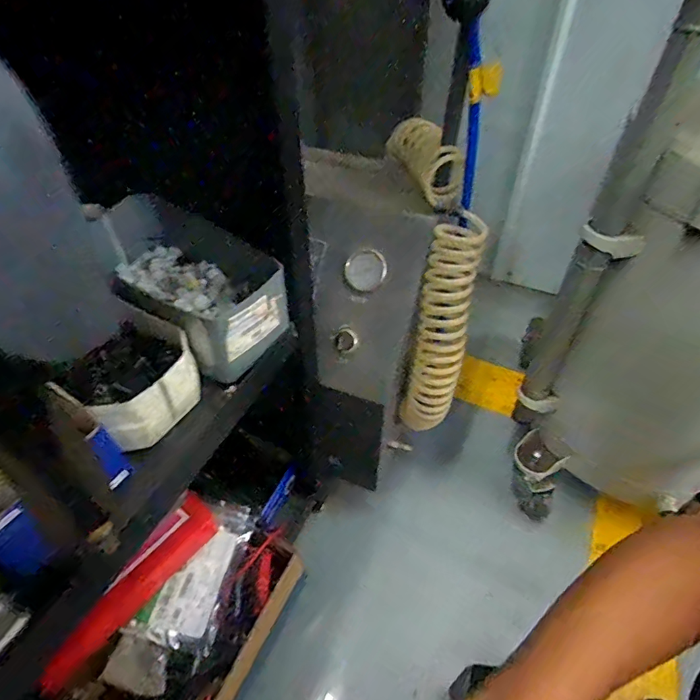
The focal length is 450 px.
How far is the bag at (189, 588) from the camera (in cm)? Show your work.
Edges: (249, 510), (152, 642)
Actual size: about 22.2 cm
Size in the image = sqrt((249 - 152)^2 + (642 - 510)^2) = 164 px
Distance from the camera = focal length * actual size / size in the image = 450 * 22.2 / 164 = 60.9 cm
